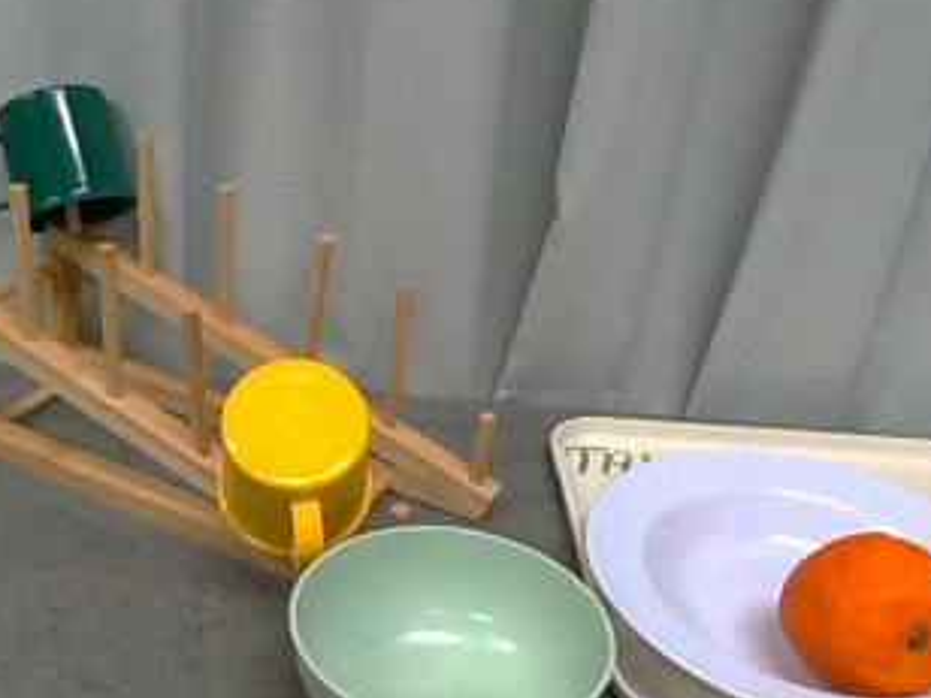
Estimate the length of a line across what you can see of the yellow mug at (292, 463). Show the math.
Physical size ≈ 6.3 cm
Edges: (225, 463), (367, 463)
Apparent size = 367 - 225 = 142 px
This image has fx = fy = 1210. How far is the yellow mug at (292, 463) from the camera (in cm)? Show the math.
Depth = focal length × physical size / apparent size = 1210 × 6.3 / 142 = 53.7 cm
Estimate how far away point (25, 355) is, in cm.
64.7
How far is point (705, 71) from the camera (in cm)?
67.7
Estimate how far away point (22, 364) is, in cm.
65.0
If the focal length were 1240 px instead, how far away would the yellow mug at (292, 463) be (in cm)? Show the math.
Depth = focal length × physical size / apparent size = 1240 × 6.3 / 142 = 55.0 cm
